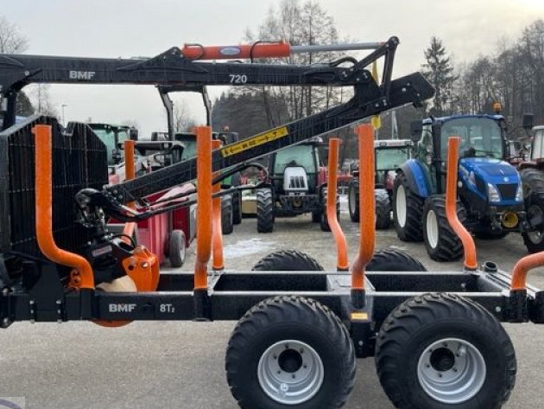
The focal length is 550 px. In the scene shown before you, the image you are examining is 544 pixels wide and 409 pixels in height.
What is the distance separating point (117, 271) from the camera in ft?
13.8

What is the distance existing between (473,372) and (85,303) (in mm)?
2500

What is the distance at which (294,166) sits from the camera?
43.3 feet

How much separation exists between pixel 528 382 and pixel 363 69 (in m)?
2.63

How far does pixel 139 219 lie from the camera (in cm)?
412

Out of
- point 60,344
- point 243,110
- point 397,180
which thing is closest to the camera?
point 60,344

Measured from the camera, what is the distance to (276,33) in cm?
3226

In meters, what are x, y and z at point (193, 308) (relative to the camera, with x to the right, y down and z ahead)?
(-0.51, 0.68, 3.59)

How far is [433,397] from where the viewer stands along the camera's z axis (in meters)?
3.32

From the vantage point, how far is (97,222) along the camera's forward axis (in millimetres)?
4296

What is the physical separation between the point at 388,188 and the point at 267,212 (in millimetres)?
4010

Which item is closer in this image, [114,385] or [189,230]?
[114,385]

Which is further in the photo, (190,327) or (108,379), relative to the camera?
(190,327)

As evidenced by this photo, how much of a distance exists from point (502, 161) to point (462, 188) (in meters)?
0.96

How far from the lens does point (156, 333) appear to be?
206 inches

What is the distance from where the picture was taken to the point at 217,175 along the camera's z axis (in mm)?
4305

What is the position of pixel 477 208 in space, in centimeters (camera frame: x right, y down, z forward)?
(325, 7, 873)

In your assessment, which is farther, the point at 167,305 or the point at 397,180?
the point at 397,180

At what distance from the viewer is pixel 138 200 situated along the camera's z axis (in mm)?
4207

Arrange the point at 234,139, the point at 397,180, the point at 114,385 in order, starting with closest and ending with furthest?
the point at 114,385, the point at 234,139, the point at 397,180

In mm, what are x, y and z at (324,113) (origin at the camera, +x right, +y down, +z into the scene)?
(394, -685, 4132)

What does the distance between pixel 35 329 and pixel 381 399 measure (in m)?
3.44

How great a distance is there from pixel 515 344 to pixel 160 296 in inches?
127
